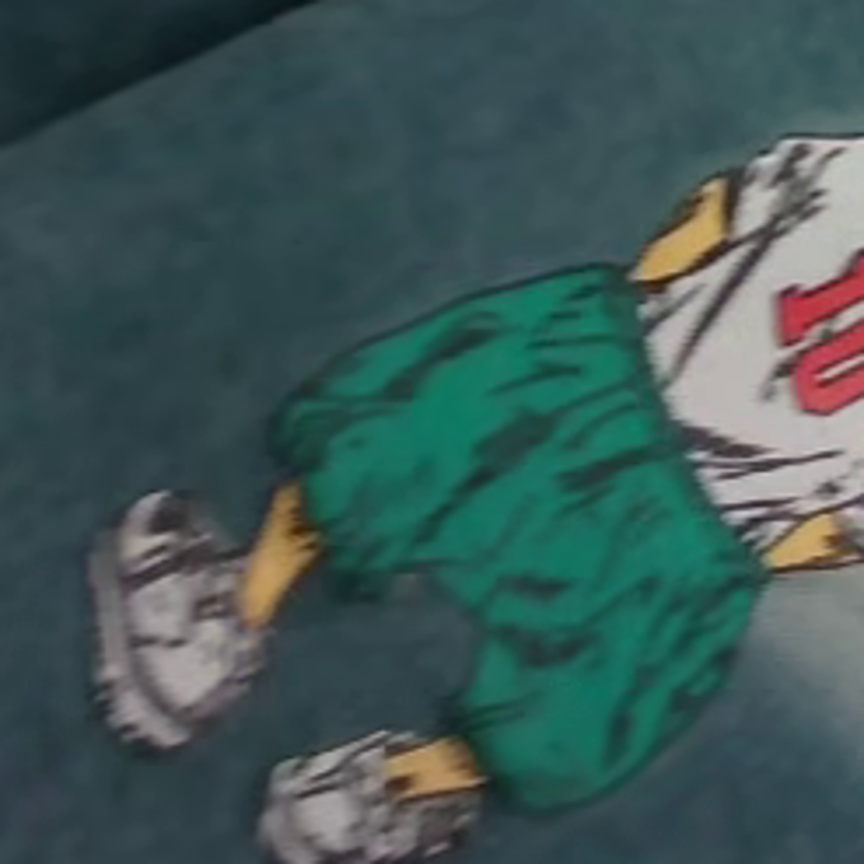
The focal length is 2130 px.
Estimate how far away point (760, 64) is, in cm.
29.2
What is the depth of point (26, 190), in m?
0.218
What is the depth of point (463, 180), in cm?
25.6
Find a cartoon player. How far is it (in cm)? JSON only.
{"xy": [592, 452], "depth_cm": 26.6}
